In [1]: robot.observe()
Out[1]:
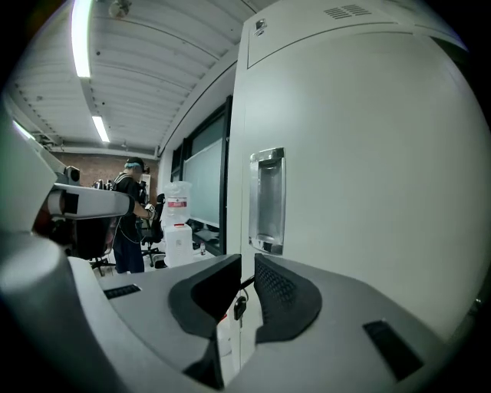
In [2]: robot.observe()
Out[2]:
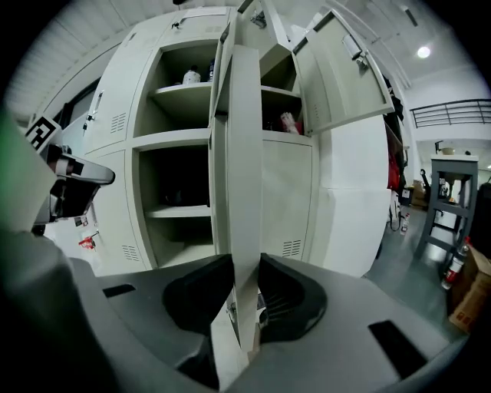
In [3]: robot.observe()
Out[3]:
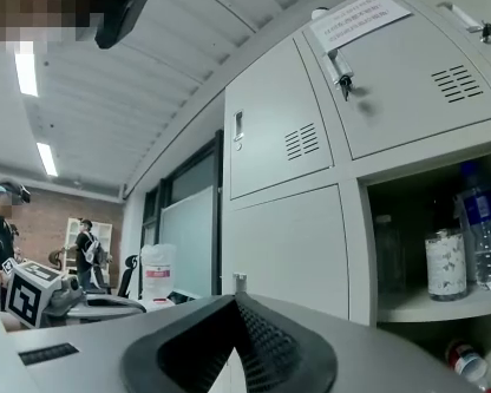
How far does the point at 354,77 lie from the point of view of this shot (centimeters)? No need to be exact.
About 27 cm from the camera.

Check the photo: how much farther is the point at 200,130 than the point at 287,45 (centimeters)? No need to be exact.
Estimated 150 cm.

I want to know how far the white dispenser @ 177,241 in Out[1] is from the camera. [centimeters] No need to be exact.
Depth: 105 cm.

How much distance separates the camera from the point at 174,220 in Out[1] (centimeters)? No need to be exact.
I'd estimate 109 cm.

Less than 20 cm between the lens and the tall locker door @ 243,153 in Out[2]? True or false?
true

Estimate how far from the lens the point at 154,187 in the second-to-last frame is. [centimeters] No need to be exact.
39 cm or so.

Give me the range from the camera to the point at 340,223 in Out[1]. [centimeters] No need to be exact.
Close to 7 cm.

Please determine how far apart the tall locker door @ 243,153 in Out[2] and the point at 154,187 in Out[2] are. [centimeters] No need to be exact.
Best guess: 48 cm.

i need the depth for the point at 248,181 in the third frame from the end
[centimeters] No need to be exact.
Somewhere near 13 cm.

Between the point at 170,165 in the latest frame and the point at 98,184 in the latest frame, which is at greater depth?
It's the point at 98,184 in the latest frame.

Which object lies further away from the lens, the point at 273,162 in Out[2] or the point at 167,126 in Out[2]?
It would be the point at 167,126 in Out[2].

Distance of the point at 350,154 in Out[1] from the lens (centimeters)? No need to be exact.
Its depth is about 7 cm.

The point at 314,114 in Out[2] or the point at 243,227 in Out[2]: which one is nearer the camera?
The point at 243,227 in Out[2] is nearer the lens.

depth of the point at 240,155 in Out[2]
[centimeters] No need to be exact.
8 cm from the camera.

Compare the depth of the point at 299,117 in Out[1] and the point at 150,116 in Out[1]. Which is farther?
the point at 150,116 in Out[1]

